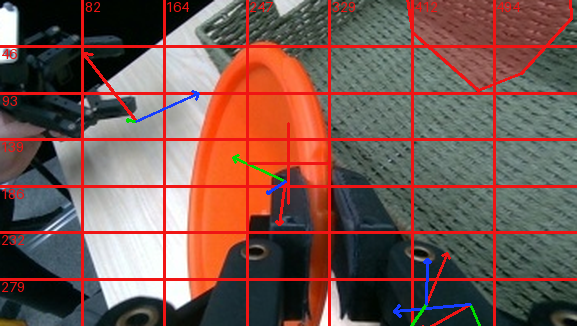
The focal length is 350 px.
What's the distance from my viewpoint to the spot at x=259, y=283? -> 6 centimeters.
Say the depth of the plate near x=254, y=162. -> 21 centimeters.
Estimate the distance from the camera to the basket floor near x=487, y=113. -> 34 centimeters.
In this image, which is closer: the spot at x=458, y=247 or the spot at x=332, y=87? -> The spot at x=458, y=247.
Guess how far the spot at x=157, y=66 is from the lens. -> 54 centimeters.
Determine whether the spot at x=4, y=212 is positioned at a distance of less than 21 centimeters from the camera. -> No.
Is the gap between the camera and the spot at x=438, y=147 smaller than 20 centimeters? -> No.
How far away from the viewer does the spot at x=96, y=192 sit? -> 45 centimeters.
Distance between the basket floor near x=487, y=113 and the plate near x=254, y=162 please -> 25 centimeters.
